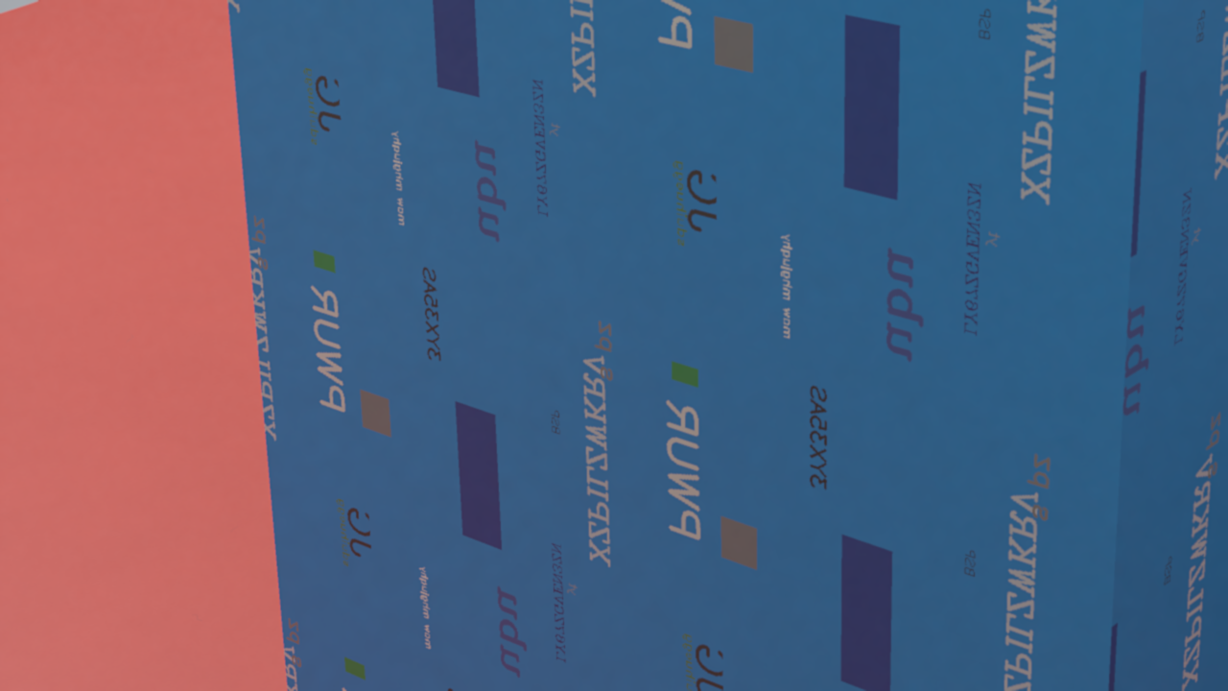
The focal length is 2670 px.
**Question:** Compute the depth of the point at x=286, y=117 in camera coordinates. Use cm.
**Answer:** Somewhere near 42.3 centimetres.

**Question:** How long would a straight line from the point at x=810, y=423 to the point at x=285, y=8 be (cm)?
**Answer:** It's about 11.0 centimetres.

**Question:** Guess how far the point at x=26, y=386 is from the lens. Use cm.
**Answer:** 67.2 centimetres from the camera.

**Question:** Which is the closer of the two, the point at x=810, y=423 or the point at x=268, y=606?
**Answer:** The point at x=810, y=423 is closest.

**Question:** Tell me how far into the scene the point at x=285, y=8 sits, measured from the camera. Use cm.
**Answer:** The camera is 41.4 centimetres from the point at x=285, y=8.

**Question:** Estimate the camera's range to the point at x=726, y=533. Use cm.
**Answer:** 38.7 centimetres or so.

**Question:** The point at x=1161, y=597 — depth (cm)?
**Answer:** It's 35.5 centimetres away.

